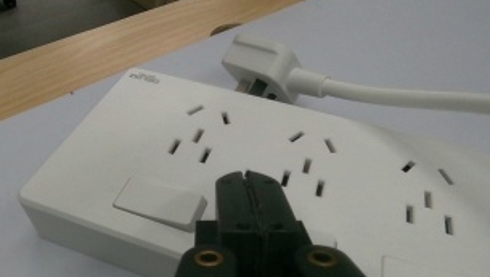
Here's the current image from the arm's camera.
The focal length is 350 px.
If the plug at pixel (259, 65) stays put and the power strip at pixel (351, 184) is nudged so they touch, which way is the power strip at pixel (351, 184) nudged, left or right, as the camera sees it? left
Suppose the plug at pixel (259, 65) is centered in the frame; which way should the camera turn to center the rocker switch at pixel (159, 203) instead, right or left? left
From the camera's view, which of left or right makes the statement 'the power strip at pixel (351, 184) lies to the ___ of the rocker switch at pixel (159, 203)' untrue? left
